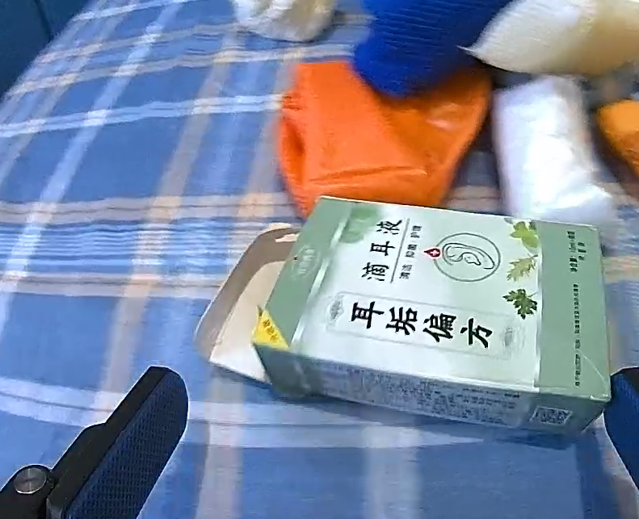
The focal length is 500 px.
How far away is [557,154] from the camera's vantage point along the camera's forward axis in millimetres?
149

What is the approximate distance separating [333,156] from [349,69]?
4.8cm

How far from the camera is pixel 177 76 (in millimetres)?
255

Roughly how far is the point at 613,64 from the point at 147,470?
20.6cm

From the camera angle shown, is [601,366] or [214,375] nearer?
[601,366]

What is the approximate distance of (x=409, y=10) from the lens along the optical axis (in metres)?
0.15

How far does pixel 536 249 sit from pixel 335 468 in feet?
0.26

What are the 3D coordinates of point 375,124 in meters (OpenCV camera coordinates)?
(0.019, -0.046, 0.166)

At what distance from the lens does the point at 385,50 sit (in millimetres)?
167

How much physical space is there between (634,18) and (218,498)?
0.721 feet

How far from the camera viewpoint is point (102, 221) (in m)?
0.19

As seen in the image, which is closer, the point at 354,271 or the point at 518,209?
the point at 354,271

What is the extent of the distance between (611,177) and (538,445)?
0.12 meters

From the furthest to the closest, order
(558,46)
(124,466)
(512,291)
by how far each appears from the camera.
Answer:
(558,46), (512,291), (124,466)

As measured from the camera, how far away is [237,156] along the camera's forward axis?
0.675 feet

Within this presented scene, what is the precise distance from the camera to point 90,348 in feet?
0.51

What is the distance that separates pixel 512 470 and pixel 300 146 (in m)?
0.13

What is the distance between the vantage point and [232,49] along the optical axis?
0.874 feet

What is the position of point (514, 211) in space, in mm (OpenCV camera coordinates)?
(63, -15, 152)

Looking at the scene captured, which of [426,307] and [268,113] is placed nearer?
[426,307]

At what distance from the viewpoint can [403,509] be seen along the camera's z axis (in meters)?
0.12

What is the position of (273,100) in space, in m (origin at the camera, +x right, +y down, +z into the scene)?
(-0.023, -0.075, 0.229)

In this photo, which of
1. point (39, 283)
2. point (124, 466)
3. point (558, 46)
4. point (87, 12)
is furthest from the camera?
point (87, 12)
